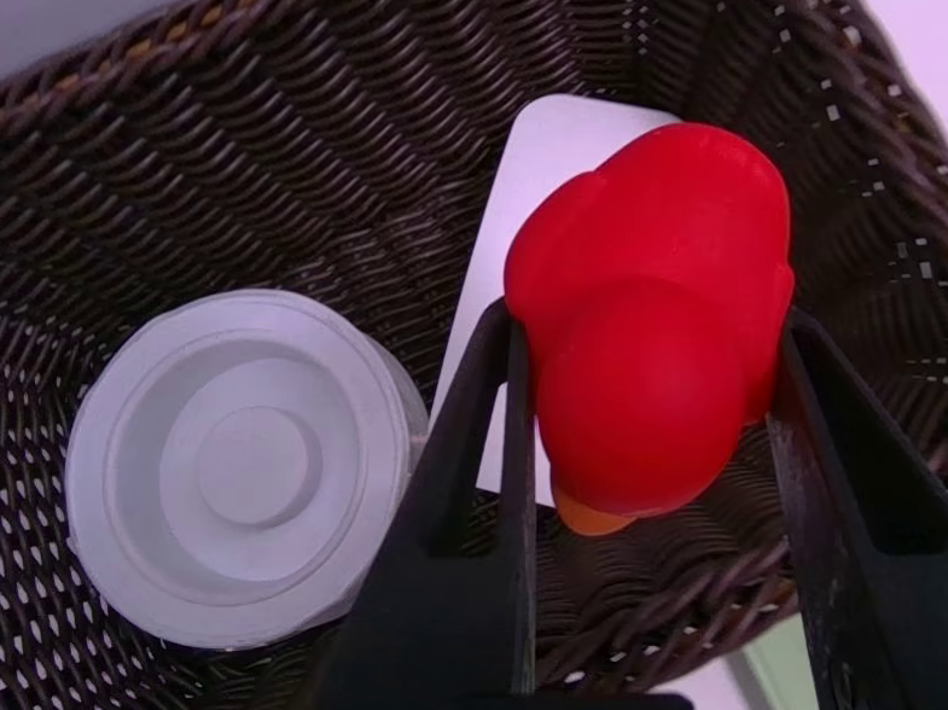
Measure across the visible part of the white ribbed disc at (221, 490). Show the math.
Real span ≈ 10.7 cm
Edges: (150, 634), (316, 302)
Apparent span = √((316 - 150)² + (634 - 302)²) = 371 px
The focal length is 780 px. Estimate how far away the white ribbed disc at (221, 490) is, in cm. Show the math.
Distance = focal length · real span / apparent span = 780 · 10.7 / 371 = 22.5 cm
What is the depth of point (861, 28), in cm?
18.3
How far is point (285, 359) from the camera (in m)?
0.244
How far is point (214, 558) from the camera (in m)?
0.240
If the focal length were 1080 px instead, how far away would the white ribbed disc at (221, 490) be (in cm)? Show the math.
Distance = focal length · real span / apparent span = 1080 · 10.7 / 371 = 31.1 cm
